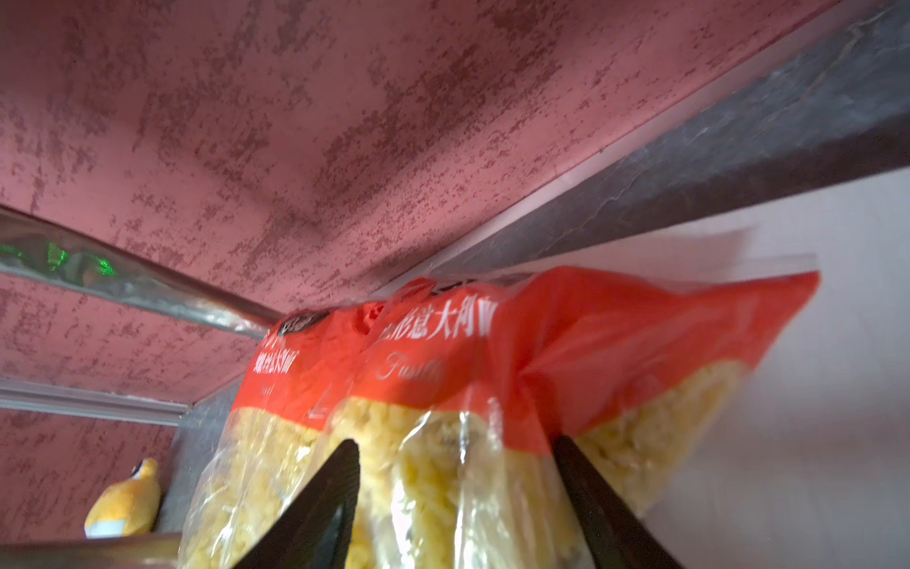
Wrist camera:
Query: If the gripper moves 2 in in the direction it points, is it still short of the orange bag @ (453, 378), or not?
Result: no
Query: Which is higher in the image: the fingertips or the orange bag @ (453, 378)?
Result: the orange bag @ (453, 378)
